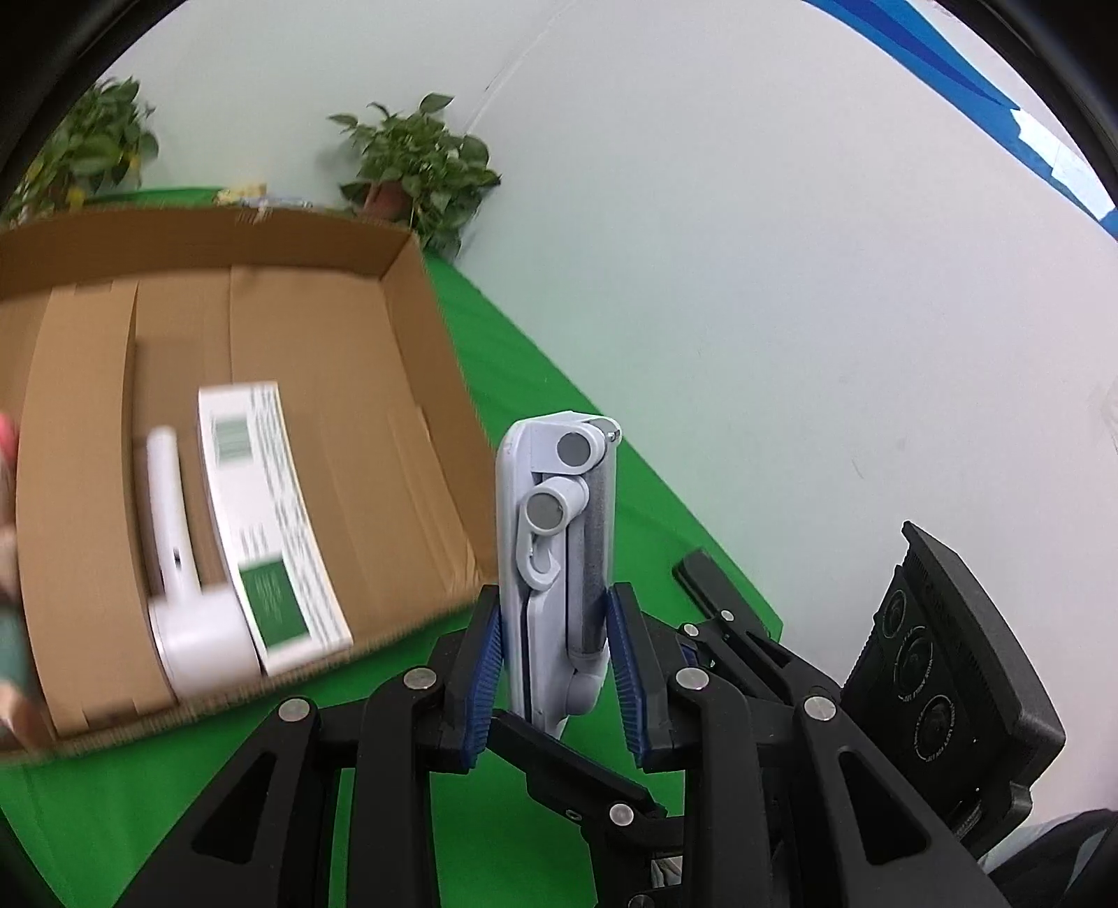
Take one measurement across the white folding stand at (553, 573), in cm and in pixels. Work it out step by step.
True span ≈ 3.1 cm
Endpoints: (499, 571), (610, 577)
Span in pixels = √((610 − 499)² + (577 − 571)²) = 111 px
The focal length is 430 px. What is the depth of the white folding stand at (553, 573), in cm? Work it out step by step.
Distance = focal length × true span / span in pixels = 430 × 3.1 / 111 = 12.0 cm
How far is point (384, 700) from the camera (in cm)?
7.1
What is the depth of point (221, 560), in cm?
22.9
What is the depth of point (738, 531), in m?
0.685
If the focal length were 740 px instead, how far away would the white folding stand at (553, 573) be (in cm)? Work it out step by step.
Distance = focal length × true span / span in pixels = 740 × 3.1 / 111 = 20.7 cm
